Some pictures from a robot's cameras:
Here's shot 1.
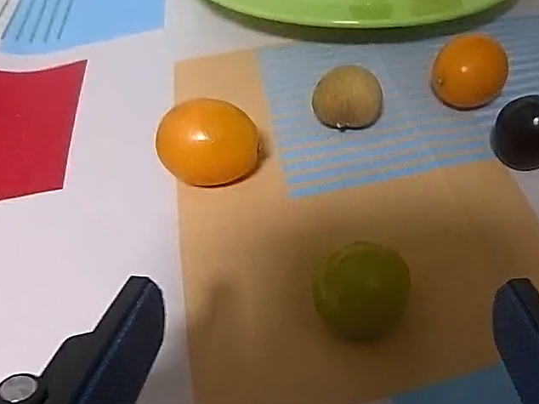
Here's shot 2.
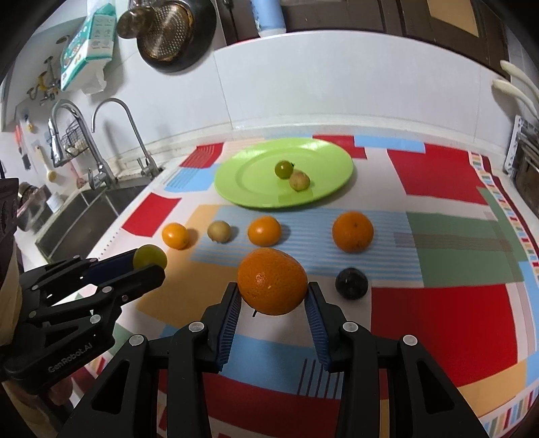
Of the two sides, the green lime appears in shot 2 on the left.
